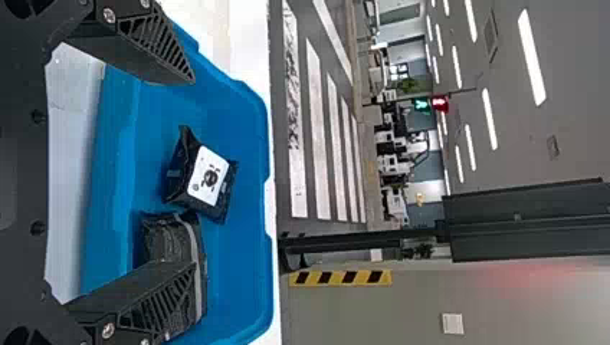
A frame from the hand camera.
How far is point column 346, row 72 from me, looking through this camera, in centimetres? 634.6 centimetres
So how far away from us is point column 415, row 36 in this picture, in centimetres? 812.1 centimetres
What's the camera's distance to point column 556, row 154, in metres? 3.718 metres
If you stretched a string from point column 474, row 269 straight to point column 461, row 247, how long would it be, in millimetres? 723 millimetres
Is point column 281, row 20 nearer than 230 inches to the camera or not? Yes
